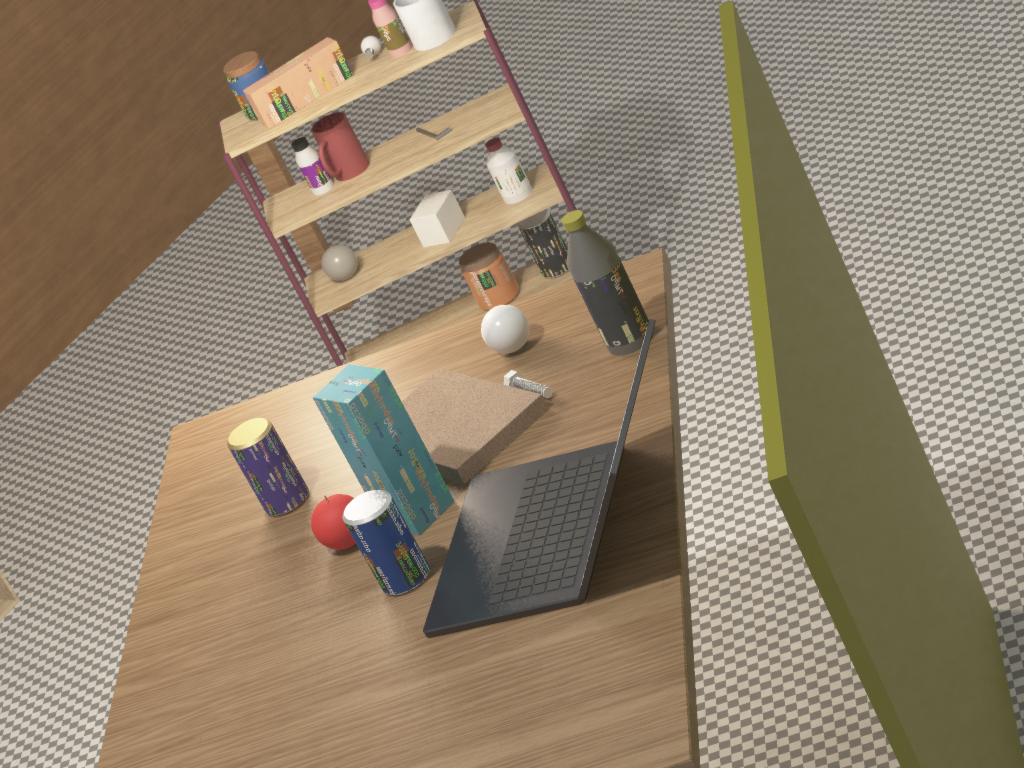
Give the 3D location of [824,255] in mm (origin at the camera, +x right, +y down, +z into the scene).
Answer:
(417, -171, 3804)

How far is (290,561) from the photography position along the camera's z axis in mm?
3713

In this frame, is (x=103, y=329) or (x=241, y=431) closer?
(x=241, y=431)

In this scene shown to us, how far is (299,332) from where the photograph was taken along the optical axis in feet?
19.870

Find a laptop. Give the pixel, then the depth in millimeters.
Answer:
(529,534), 3502 millimeters

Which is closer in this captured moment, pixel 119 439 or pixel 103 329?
pixel 119 439

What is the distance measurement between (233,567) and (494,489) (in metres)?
0.386

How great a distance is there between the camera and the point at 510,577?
135.50 inches

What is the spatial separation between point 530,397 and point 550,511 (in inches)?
10.42

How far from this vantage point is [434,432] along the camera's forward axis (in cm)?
377.9

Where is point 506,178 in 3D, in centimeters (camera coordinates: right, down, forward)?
(-1.0, -37.8, 524.5)

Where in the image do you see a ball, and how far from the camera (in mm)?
(505,329), 3880 mm

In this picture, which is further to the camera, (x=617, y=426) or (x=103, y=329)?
(x=103, y=329)

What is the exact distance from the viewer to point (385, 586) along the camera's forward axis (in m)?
3.533

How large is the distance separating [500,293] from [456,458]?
1.656 m

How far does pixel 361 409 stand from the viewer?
354.4 cm

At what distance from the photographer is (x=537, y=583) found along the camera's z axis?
3.407 metres

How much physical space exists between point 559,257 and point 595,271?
1.618 meters

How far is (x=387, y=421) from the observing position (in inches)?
140.74
